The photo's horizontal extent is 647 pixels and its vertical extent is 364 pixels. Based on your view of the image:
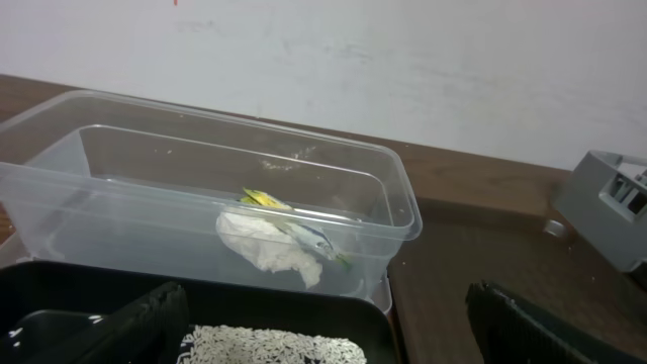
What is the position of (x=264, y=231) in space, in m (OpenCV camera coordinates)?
(-0.045, 0.035, 0.240)

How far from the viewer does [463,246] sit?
1.285ft

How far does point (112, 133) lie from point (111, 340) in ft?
1.063

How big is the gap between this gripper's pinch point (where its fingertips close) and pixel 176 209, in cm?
16.8

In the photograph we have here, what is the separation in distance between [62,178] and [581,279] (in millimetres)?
513

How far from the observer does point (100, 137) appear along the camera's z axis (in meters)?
0.323

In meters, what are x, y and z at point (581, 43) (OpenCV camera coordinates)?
(0.436, -0.236, 0.553)

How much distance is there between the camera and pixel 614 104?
0.611 meters

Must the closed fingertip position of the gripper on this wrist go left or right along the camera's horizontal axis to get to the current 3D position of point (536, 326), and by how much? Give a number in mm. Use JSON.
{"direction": "right", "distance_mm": 44}

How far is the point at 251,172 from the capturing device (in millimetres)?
354

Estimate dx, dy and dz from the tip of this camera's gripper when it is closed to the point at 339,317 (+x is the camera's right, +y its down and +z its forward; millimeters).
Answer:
(11, 70, 156)

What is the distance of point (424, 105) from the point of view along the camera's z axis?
1.960ft

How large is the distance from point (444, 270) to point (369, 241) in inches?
5.96

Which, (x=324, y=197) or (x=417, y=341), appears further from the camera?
(x=324, y=197)

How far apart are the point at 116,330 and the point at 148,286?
0.190 meters

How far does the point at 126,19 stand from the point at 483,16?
0.564 meters

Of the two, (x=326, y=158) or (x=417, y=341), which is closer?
(x=417, y=341)

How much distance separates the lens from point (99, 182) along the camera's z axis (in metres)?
0.207

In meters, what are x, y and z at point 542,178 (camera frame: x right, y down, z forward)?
(0.412, -0.008, 0.620)

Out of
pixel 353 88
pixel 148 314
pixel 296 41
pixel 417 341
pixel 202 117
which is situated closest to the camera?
pixel 148 314

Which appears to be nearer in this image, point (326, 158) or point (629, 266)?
point (326, 158)

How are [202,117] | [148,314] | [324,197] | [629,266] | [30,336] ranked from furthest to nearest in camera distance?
[629,266]
[324,197]
[202,117]
[30,336]
[148,314]

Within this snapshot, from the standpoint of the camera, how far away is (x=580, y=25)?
0.538m

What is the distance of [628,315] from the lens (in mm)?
347

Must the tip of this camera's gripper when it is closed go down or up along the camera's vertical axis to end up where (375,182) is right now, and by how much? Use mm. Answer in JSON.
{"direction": "up", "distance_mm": 34}

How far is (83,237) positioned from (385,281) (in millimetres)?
253

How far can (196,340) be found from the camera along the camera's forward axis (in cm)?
23.4
